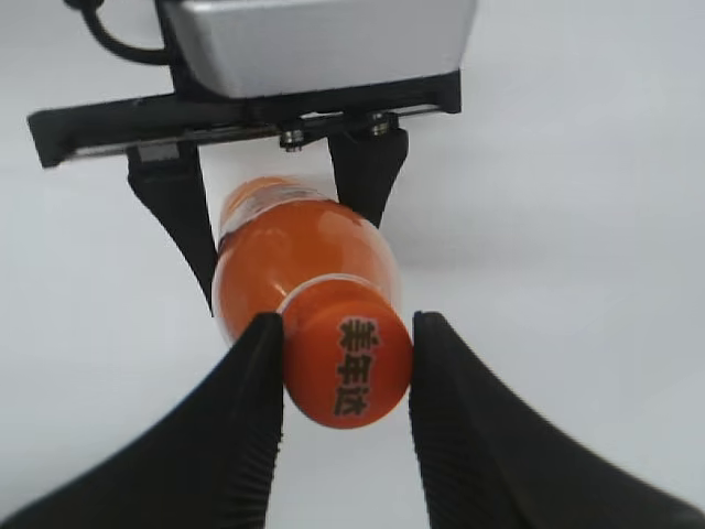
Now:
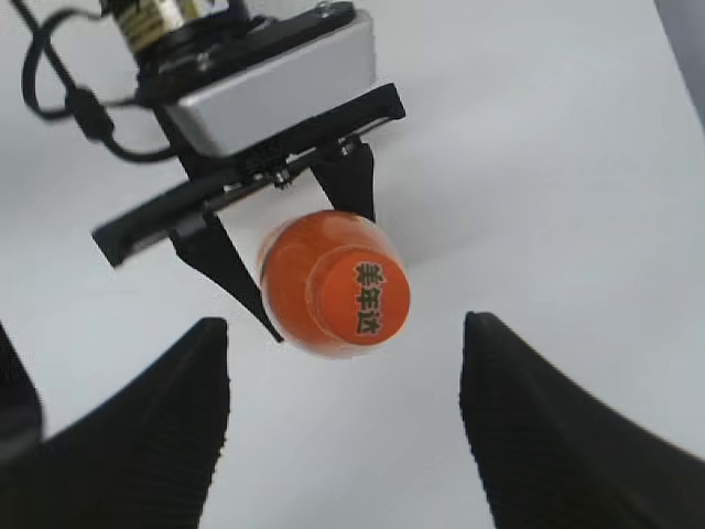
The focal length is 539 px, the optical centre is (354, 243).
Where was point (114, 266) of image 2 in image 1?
[44, 166]
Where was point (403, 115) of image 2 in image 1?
[457, 111]
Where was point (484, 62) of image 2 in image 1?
[552, 76]
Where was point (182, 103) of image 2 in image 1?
[188, 5]
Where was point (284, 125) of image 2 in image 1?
[320, 85]
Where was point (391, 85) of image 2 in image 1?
[457, 73]
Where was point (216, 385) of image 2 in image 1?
on the gripper
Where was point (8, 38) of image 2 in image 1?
out of view
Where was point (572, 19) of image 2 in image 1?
[660, 65]
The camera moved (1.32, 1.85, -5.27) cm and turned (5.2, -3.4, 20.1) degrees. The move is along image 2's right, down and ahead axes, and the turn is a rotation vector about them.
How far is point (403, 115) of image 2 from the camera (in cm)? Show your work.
Match in image 1: (457, 111)
Lens distortion: small
Without the rotation = (457, 111) rotated by (-5.2, 3.4, -20.1) degrees = (444, 127)
Parallax in x = 444 - 403 = 41 px
Pixels from centre = 444 - 354 = 90 px
Depth = (focal length · move right - pixels from centre · move ahead) / parallax = (539 · 1.32 - 90 · (-5.27)) / 41 = (711.48 - (-474.3)) / 41 = 1185.78 / 41 = 28.9 cm
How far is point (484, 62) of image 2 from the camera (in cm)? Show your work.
Match in image 1: (552, 76)
Lens distortion: small
Without the rotation = (552, 76) rotated by (-5.2, 3.4, -20.1) degrees = (521, 62)
Parallax in x = 521 - 484 = 37 px
Pixels from centre = 521 - 354 = 167 px
Depth = (focal length · move right - pixels from centre · move ahead) / parallax = (539 · 1.32 - 167 · (-5.27)) / 37 = (711.48 - (-880.09)) / 37 = 1591.57 / 37 = 43.0 cm
